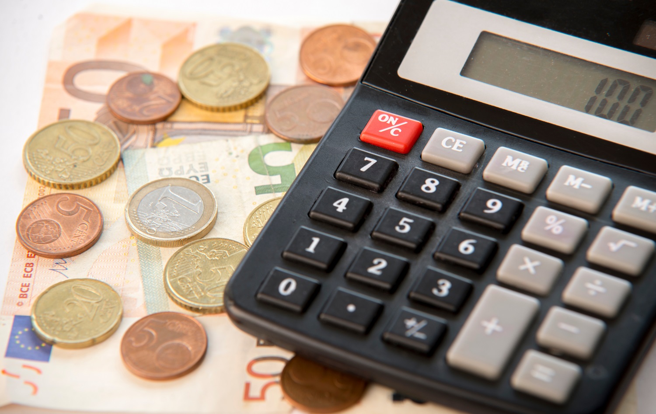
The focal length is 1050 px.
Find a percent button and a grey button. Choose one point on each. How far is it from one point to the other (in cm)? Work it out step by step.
Percent button: at (554, 230), depth ≈ 22.6 cm
Grey button: at (492, 332), depth ≈ 21.5 cm
Difference across the image ≈ 2.6 cm
Depth difference = 22.6 - 21.5 = 1.1 cm
Total distance = √(difference across the image² + depth difference²) = √(2.6² + 1.1²) = 2.8 cm
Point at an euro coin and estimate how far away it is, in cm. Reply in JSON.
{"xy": [71, 154], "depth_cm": 27.5}
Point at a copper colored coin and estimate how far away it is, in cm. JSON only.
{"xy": [59, 225], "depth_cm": 26.1}
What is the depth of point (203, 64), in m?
0.298
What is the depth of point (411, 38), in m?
0.259
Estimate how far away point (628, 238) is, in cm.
22.4
